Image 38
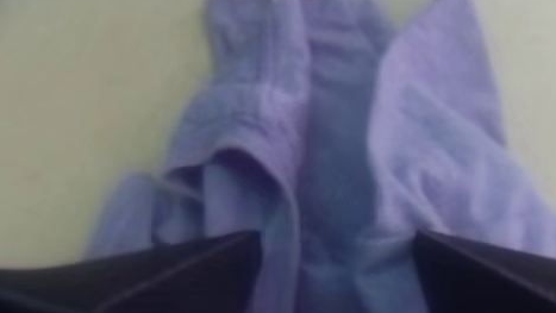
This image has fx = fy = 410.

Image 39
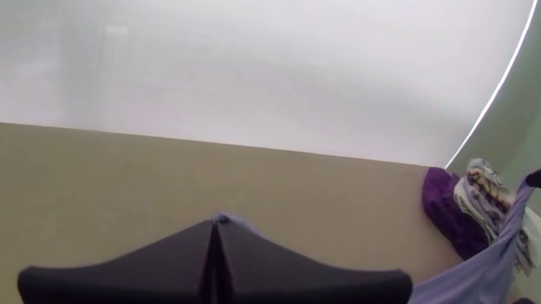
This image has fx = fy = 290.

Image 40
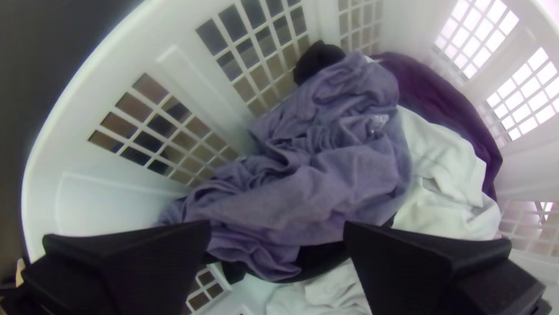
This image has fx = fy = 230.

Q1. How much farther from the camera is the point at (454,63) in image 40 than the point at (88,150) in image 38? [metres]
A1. 0.033 m.

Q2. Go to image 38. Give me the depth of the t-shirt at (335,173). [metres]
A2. 0.159 m.

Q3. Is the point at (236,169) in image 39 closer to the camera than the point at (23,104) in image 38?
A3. No.

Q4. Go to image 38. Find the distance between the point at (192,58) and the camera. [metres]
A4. 0.230 m.

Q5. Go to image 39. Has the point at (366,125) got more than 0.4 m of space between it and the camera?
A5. Yes.

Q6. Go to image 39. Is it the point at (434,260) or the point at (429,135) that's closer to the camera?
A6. The point at (434,260).

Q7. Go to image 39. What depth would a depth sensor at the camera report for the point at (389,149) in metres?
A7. 0.837 m.

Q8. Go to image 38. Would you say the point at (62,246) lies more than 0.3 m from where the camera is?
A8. No.

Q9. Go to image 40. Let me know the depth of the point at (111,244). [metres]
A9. 0.046 m.

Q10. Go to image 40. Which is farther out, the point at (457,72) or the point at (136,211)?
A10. The point at (457,72).

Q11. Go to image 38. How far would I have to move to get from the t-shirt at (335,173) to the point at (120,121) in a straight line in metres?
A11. 0.132 m.

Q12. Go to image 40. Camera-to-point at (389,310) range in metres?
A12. 0.062 m.

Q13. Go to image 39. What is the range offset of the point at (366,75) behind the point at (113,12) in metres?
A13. 0.255 m.

